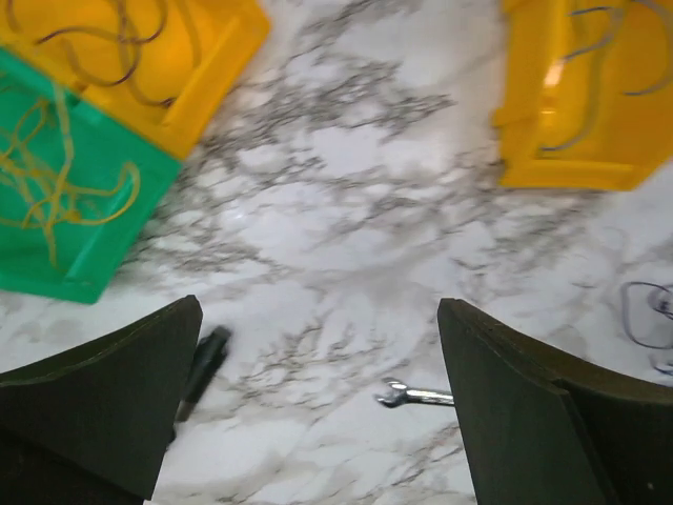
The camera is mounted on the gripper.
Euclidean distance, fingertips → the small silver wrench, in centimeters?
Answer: 23.8
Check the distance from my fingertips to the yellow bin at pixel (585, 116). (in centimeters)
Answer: 33.3
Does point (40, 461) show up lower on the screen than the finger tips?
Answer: yes
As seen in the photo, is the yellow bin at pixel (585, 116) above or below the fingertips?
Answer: above
